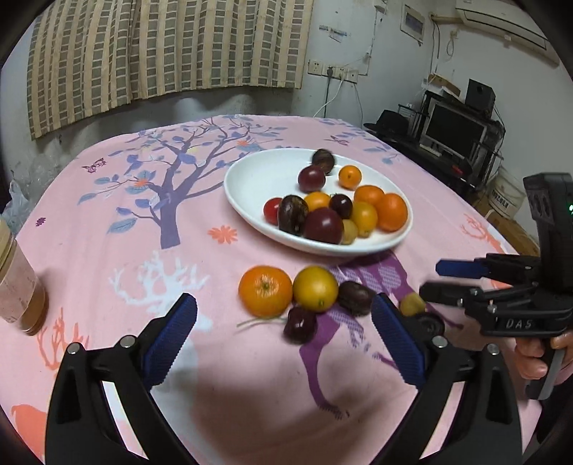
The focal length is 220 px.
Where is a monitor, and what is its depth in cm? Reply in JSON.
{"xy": [455, 132], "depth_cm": 98.8}
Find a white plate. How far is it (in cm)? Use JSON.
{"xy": [258, 175], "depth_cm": 32.3}
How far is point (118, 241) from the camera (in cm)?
20.5
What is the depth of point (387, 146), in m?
0.529
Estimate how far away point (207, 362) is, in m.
0.135
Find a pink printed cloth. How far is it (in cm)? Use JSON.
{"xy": [125, 222], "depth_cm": 23.1}
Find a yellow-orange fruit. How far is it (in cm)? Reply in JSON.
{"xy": [315, 288], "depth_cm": 16.1}
